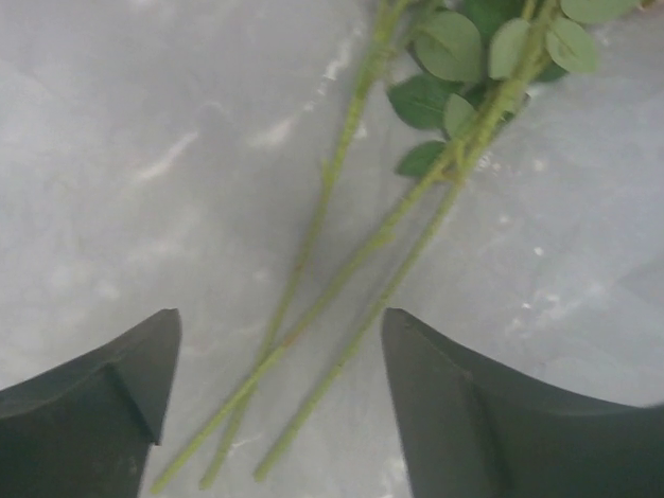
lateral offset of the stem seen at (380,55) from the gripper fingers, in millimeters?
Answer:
Right by 56 millimeters.
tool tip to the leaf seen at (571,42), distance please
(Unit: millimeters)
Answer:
201 millimeters.
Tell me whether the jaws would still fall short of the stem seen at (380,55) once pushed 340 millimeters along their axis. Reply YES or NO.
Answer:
NO.
